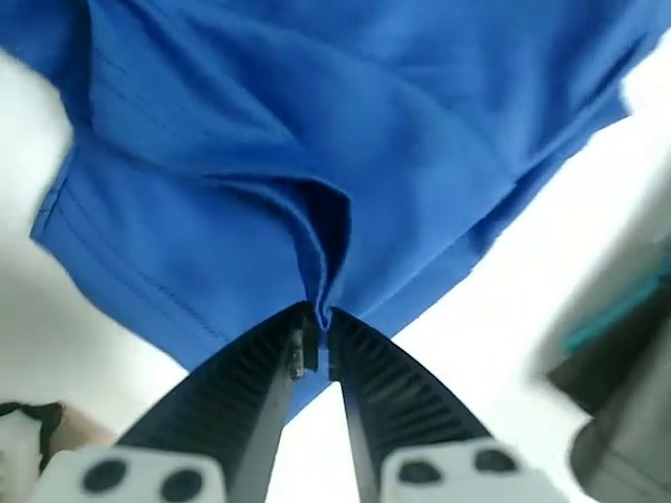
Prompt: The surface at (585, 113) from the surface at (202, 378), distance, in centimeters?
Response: 14.1

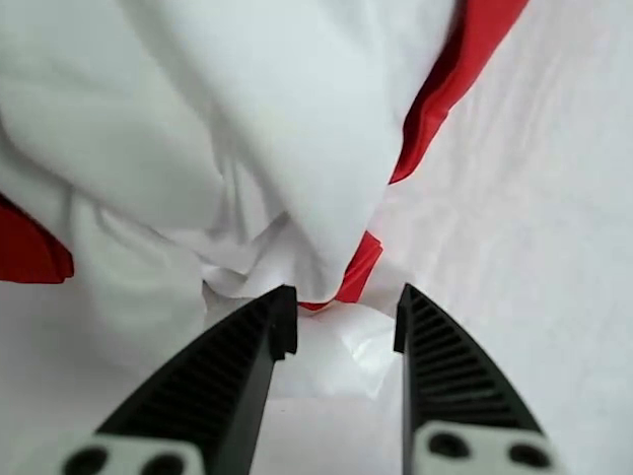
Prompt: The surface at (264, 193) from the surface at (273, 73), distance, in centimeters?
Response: 2.6

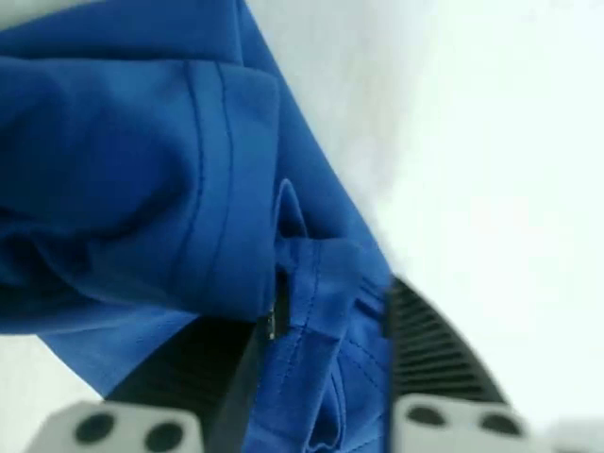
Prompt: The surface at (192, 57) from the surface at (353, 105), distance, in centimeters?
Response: 4.9

